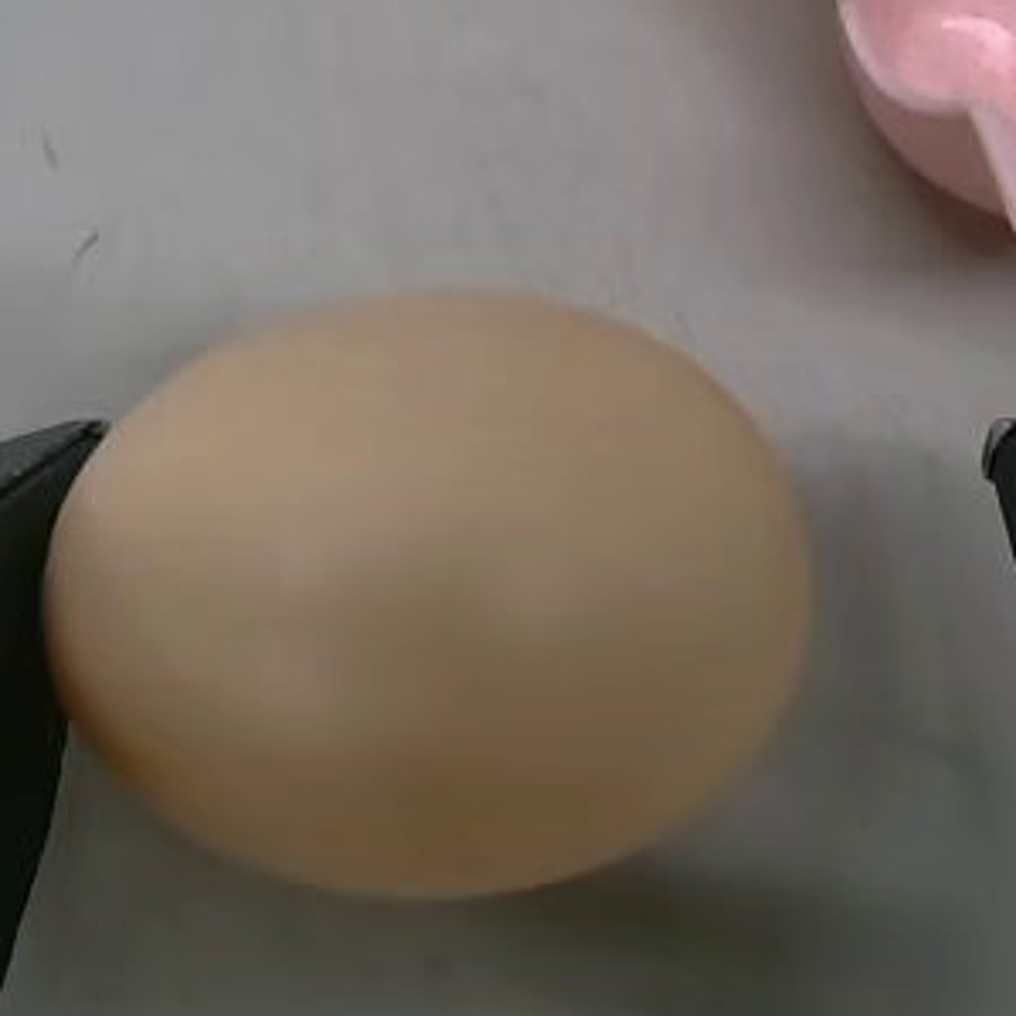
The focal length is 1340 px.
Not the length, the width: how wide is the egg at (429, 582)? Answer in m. 0.048
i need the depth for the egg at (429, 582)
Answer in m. 0.074
